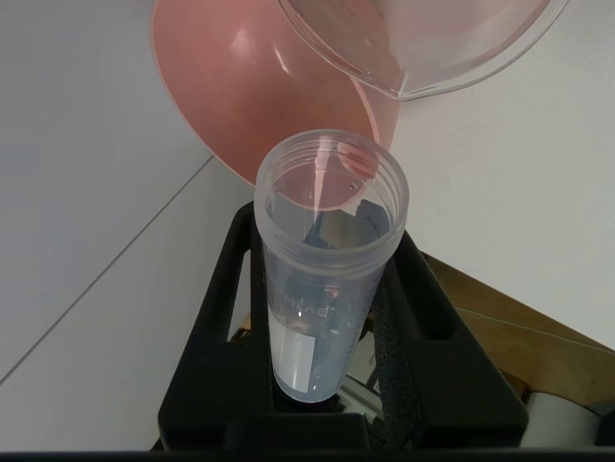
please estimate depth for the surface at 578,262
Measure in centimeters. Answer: 28.9 cm
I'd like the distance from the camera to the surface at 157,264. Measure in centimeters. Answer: 45.2 cm
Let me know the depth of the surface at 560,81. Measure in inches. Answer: 8.1 in
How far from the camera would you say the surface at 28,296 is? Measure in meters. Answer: 0.320 m
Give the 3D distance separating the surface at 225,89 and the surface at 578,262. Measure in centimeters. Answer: 26.7 cm
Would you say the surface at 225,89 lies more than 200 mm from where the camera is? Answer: yes
